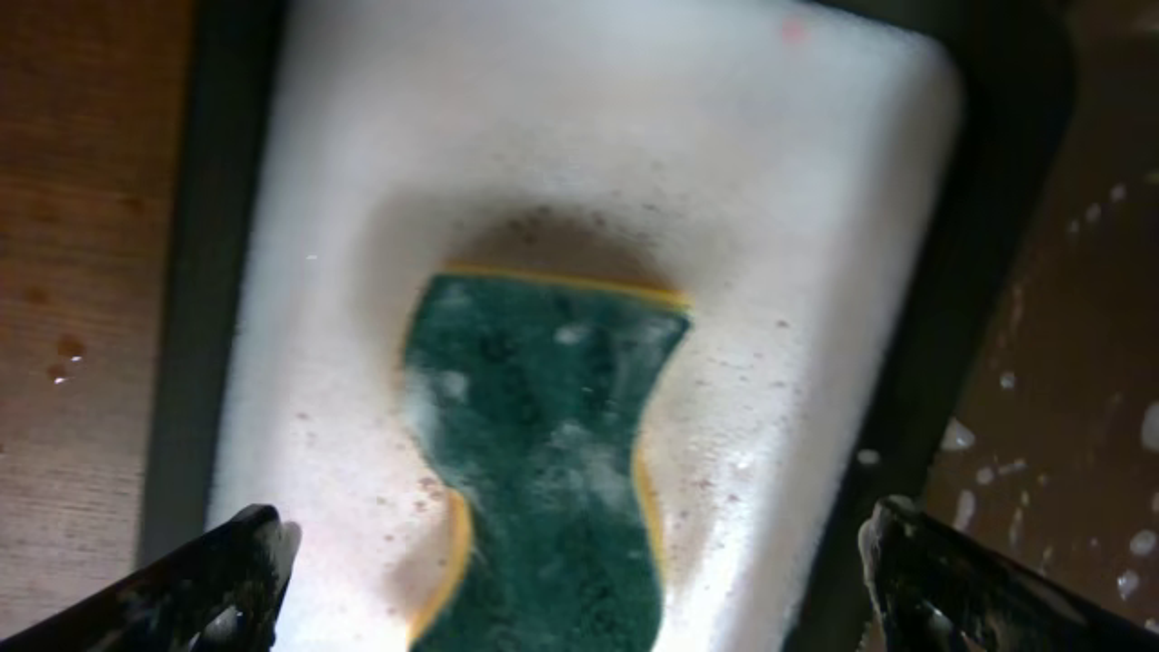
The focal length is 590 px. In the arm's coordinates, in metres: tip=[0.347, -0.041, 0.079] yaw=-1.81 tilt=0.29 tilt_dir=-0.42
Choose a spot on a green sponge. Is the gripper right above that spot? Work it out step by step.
Green sponge: pixel (536, 354)
Spot straight below the gripper: (566, 419)
Error right in the picture ≈ -0.007 m
Error up in the picture ≈ 0.018 m
Picture right, in the arm's axes = (cos(yaw), sin(yaw)) = (cos(-1.81), sin(-1.81)) = (-0.237, -0.972)
Picture up, in the arm's axes = (-sin(yaw), cos(yaw)) = (0.972, -0.237)
Move = error right · picture right + error up · picture up = -0.007 · (-0.237, -0.972) + 0.018 · (0.972, -0.237) = (0.019, 0.003) m
Goal = tip + move = (0.347, -0.041) + (0.019, 0.003) = (0.366, -0.038) m
Distance to move = √(0.019² + 0.003²) = 0.019 m
Lined up (within 0.02 m)? 0.019 < 0.02, so yes
